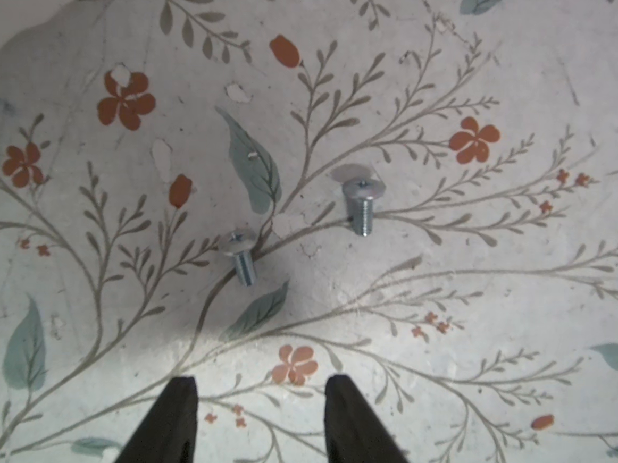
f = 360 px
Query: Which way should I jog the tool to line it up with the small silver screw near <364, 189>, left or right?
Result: right
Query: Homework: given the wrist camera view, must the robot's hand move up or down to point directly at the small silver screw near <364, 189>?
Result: up
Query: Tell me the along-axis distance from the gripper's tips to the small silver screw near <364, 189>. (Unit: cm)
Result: 3.6
